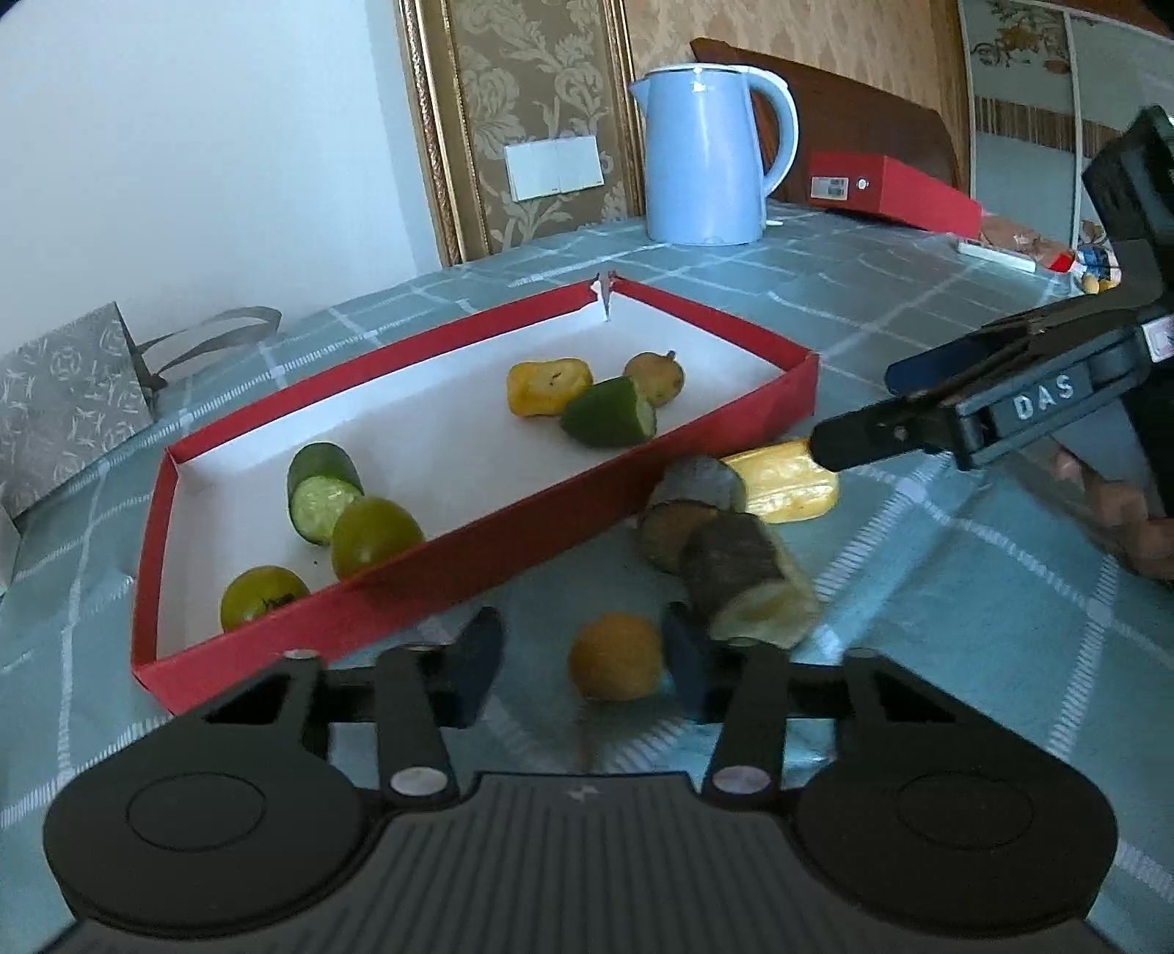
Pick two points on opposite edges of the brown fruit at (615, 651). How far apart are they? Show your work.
Physical span ≈ 2.5 cm
Endpoints: (615, 612), (615, 700)
Apparent span = 700 - 612 = 88 px
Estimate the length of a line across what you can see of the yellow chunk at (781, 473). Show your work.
Physical span ≈ 3.0 cm
Endpoints: (774, 444), (794, 521)
Apparent span = sqrt((794 - 774)^2 + (521 - 444)^2) = 80 px
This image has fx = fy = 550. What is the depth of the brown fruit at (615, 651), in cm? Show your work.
Depth = focal length * physical span / apparent span = 550 * 2.5 / 88 = 15.6 cm
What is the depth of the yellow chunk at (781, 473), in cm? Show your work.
Depth = focal length * physical span / apparent span = 550 * 3.0 / 80 = 20.6 cm
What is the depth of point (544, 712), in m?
0.150
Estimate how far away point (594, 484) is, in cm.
19.4
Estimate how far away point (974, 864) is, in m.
0.037
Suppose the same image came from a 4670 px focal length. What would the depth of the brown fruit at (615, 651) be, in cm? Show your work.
Depth = focal length * physical span / apparent span = 4670 * 2.5 / 88 = 132.7 cm
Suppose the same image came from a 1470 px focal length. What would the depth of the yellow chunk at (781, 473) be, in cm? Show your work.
Depth = focal length * physical span / apparent span = 1470 * 3.0 / 80 = 55.1 cm
